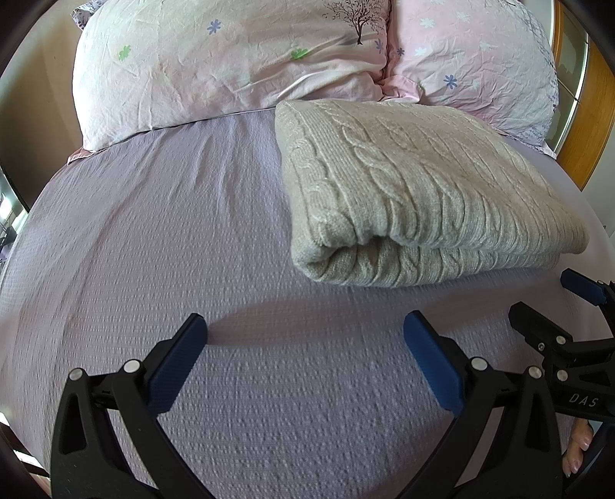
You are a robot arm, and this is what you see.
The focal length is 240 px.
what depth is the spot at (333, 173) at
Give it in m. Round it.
Along the camera's viewing axis, the spot at (333, 173) is 0.09 meters out.
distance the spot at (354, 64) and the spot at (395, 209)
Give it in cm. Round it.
The Euclidean distance from the spot at (354, 64) to the spot at (395, 209) measures 28 centimeters.
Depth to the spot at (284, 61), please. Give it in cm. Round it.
The spot at (284, 61) has a depth from the camera of 21 centimeters.
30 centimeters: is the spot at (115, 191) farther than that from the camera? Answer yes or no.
no
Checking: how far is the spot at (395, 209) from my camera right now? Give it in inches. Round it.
Along the camera's viewing axis, the spot at (395, 209) is 3 inches out.
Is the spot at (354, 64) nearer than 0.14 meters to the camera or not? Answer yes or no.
no
